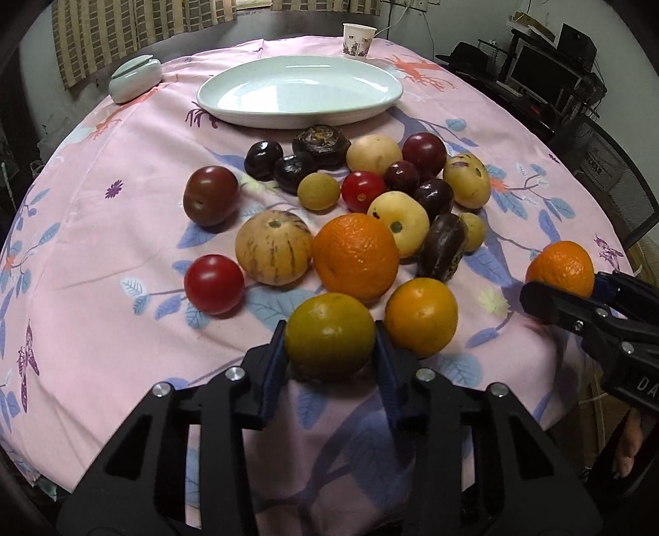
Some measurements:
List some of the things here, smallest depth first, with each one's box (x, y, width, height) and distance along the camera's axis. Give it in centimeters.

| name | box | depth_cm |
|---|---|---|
| red tomato | [184, 254, 61, 61] | 11.4 |
| striped yellow melon | [235, 210, 78, 76] | 11.8 |
| dark purple fruit | [416, 214, 51, 68] | 12.2 |
| yellow apple | [368, 191, 62, 68] | 13.3 |
| dark purple fruit | [411, 179, 43, 44] | 14.9 |
| red tomato | [341, 171, 45, 42] | 15.6 |
| dark purple fruit | [383, 161, 37, 34] | 16.0 |
| yellow apple | [443, 154, 48, 55] | 16.3 |
| dark purple fruit | [274, 152, 44, 44] | 16.9 |
| dark purple fruit | [244, 140, 39, 41] | 17.4 |
| red tomato | [402, 132, 45, 46] | 17.9 |
| dark purple fruit | [292, 125, 59, 44] | 18.4 |
| white oval plate | [197, 56, 206, 73] | 28.0 |

